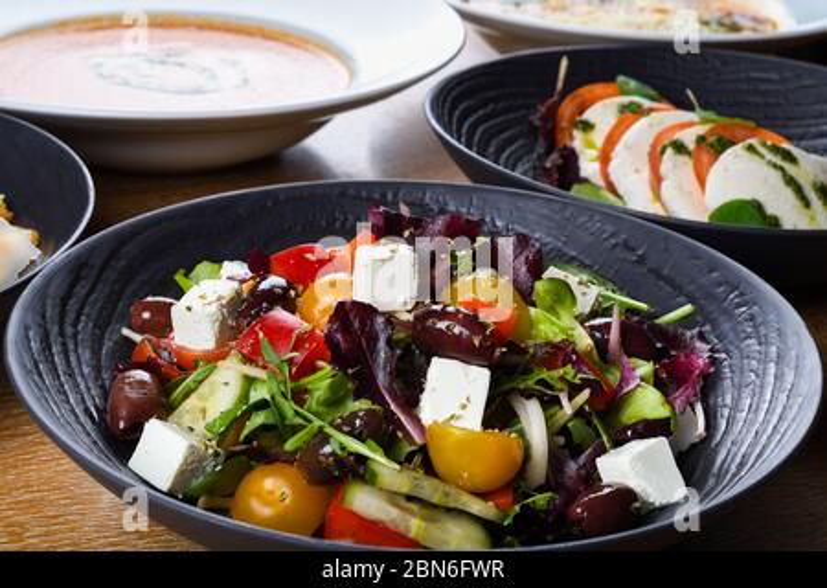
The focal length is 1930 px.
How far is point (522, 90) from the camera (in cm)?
96.0
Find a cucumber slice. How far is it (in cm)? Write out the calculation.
Pixel: (416, 519)
Opposite edges: (342, 493), (489, 544)
Size in pixels = sqrt((489 - 342)**2 + (544 - 493)**2) = 156 px
Physical size ~ 4.6 cm
Distance from the camera = focal length * physical size / size in pixels = 1930 * 4.6 / 156 = 56.9 cm
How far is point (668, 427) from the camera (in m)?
0.610
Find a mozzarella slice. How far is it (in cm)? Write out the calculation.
Pixel: (638, 160)
Opposite edges: (627, 204), (658, 113)
Size in pixels = sqrt((658 - 627)**2 + (204 - 113)**2) = 96 px
Physical size ~ 4.3 cm
Distance from the camera = focal length * physical size / size in pixels = 1930 * 4.3 / 96 = 86.4 cm
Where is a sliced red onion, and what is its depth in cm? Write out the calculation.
Pixel: (533, 438)
Opposite edges: (526, 399), (539, 484)
Size in pixels = sqrt((539 - 526)**2 + (484 - 399)**2) = 86 px
Physical size ~ 2.6 cm
Distance from the camera = focal length * physical size / size in pixels = 1930 * 2.6 / 86 = 58.3 cm
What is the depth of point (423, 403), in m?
0.590
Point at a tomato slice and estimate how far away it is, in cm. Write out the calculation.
Pixel: (361, 528)
Opposite edges: (326, 515), (414, 548)
Size in pixels = sqrt((414 - 326)**2 + (548 - 515)**2) = 94 px
Physical size ~ 2.8 cm
Distance from the camera = focal length * physical size / size in pixels = 1930 * 2.8 / 94 = 57.5 cm
